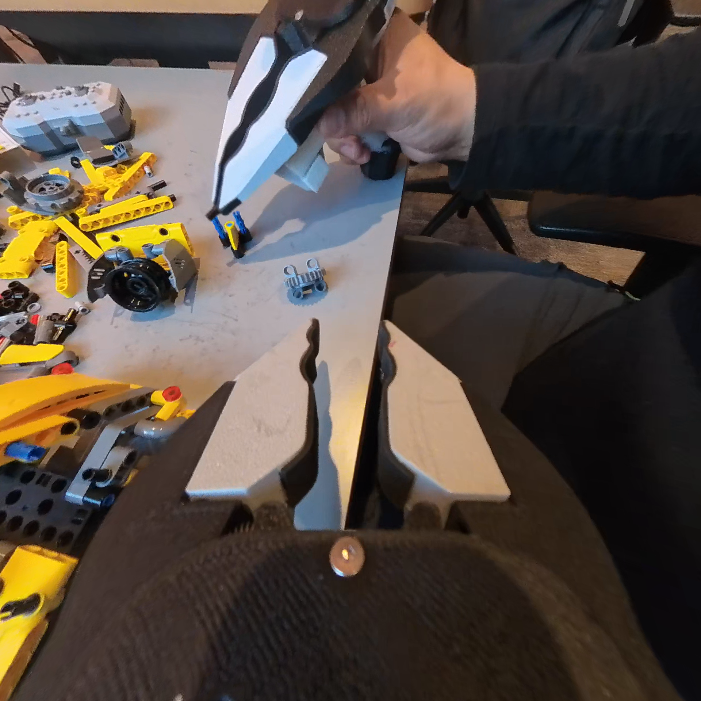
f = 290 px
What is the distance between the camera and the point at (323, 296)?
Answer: about 0.206 meters
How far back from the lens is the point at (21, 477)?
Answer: about 0.127 meters
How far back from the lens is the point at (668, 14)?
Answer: about 0.555 meters
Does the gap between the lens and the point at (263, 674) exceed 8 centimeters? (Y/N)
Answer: N
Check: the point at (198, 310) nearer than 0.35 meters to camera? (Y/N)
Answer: Y
